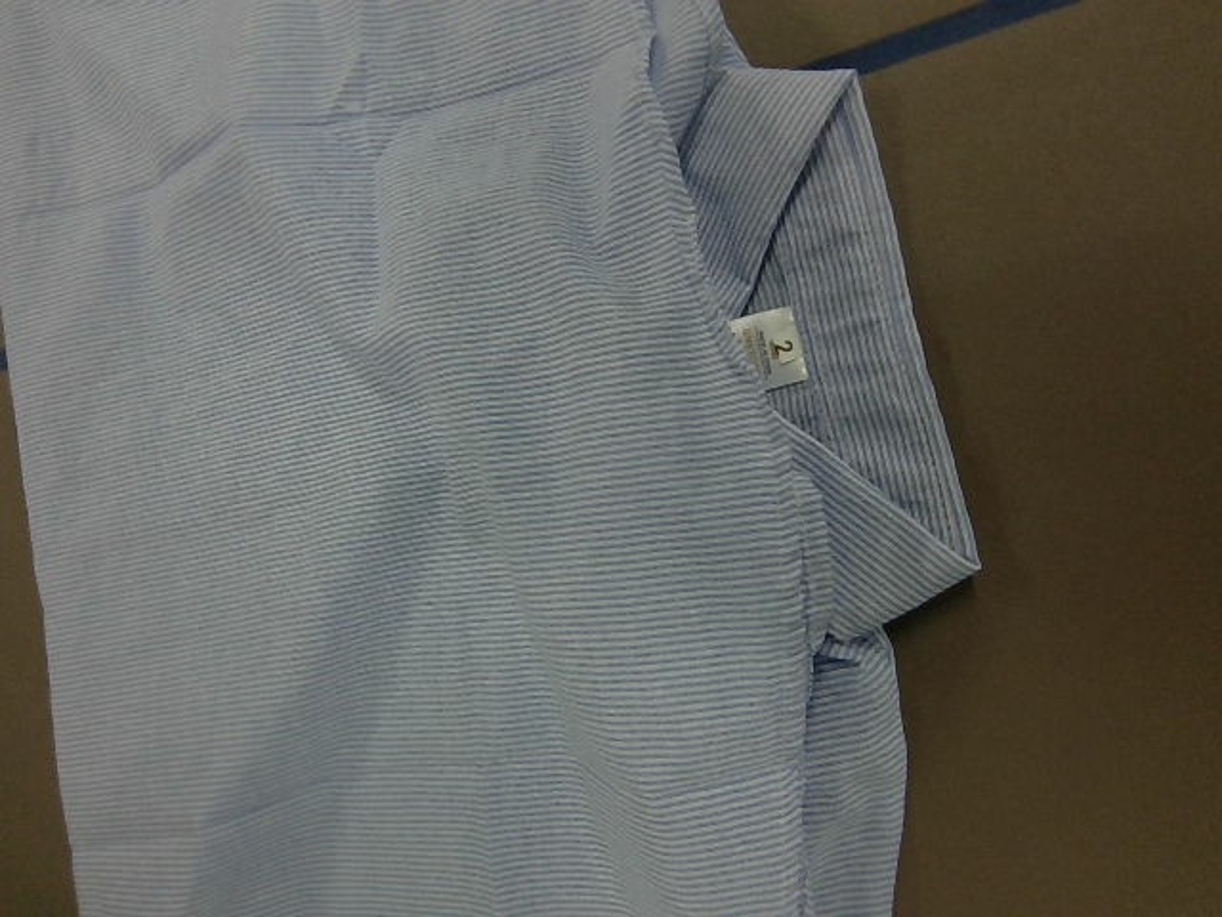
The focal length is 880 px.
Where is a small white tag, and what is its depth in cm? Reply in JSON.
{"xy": [770, 339], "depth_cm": 29.9}
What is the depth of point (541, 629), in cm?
29.1
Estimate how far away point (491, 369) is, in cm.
30.1
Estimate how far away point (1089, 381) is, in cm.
26.8
